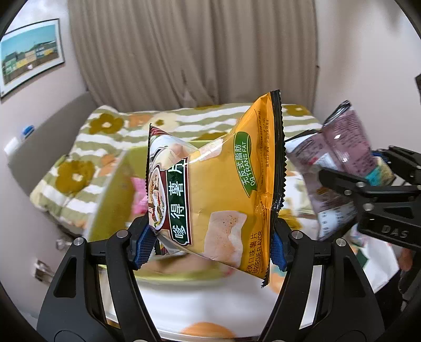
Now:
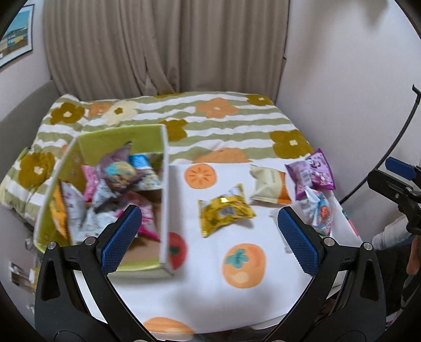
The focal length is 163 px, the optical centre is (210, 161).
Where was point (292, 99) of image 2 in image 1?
[328, 108]
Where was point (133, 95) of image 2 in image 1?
[172, 107]
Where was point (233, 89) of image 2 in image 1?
hidden
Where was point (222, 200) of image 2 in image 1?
hidden
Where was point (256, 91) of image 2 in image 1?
[293, 100]
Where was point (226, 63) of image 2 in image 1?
[262, 74]
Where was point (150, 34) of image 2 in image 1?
[185, 47]
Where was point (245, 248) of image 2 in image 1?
hidden
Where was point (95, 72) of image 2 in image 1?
[132, 84]
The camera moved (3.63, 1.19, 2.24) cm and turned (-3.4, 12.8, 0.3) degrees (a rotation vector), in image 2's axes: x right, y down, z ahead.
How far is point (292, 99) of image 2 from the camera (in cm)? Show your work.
Match in image 1: (328, 108)
Lens distortion: too large to triangulate
Estimated depth ≈ 113.5 cm
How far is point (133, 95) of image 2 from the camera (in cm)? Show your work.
Match in image 1: (172, 107)
Lens distortion: too large to triangulate
Estimated depth ≈ 126.9 cm
